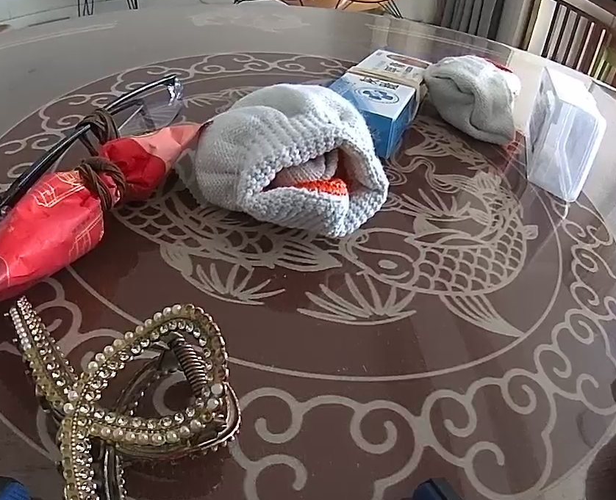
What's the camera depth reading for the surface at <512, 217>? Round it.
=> Approximately 0.22m.
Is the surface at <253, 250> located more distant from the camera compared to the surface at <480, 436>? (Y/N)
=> Y.
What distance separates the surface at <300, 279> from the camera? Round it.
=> Approximately 0.16m.
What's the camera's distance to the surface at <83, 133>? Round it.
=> Approximately 0.17m.
